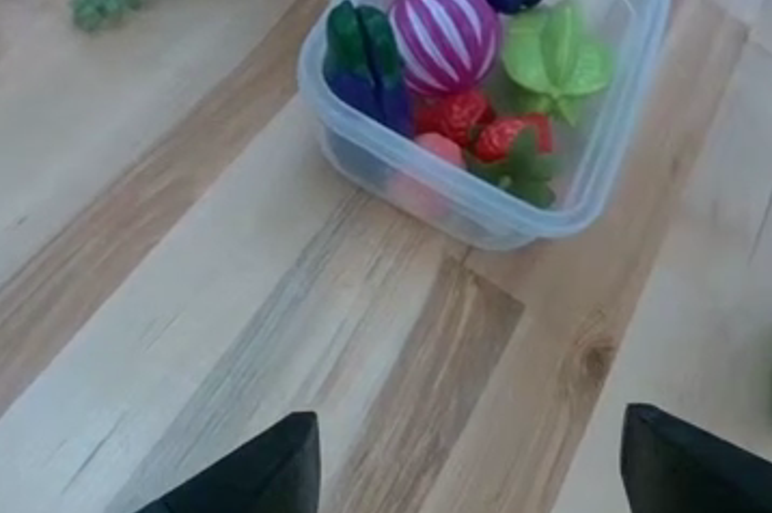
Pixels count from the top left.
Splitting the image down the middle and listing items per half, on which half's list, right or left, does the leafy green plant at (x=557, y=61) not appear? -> Left.
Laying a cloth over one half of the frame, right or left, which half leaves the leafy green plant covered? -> Right.
